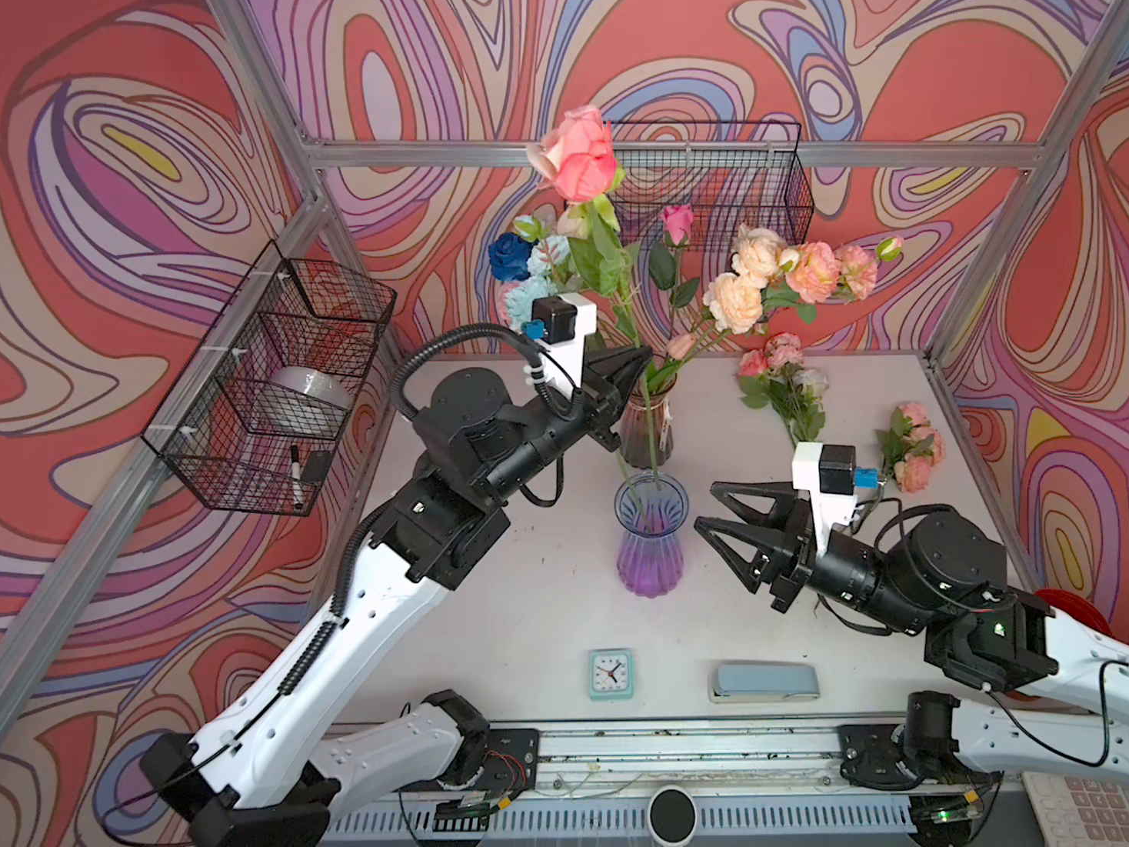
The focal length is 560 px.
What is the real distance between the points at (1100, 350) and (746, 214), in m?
0.597
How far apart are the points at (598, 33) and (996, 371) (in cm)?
92.8
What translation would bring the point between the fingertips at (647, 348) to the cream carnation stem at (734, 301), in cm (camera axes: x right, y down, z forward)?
11.1, -7.7, 15.0
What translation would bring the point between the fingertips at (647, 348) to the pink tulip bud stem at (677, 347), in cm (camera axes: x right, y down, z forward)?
4.7, -3.1, 26.7
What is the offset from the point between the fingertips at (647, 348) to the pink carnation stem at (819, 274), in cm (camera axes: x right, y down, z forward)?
21.7, -10.9, 14.0
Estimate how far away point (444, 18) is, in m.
0.802
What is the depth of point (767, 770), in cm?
74.0
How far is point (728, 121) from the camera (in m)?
0.924
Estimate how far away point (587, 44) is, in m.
0.831
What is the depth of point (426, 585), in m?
0.428
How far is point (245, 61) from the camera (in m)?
0.787
